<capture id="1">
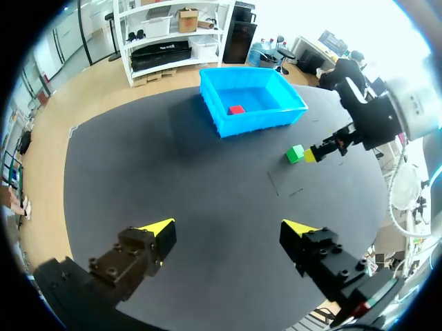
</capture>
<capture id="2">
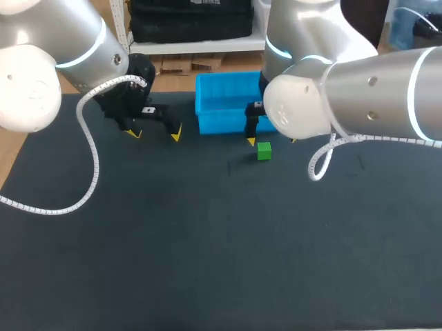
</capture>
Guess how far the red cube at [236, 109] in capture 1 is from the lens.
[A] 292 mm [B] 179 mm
[A]
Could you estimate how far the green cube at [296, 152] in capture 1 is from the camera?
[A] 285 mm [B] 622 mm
[A]
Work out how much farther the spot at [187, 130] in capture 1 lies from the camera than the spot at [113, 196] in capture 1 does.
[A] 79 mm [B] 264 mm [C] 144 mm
[A]
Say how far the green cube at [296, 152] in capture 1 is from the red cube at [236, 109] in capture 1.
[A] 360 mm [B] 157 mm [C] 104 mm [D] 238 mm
[B]
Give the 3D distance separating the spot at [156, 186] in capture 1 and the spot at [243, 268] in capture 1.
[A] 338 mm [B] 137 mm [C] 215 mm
[C]
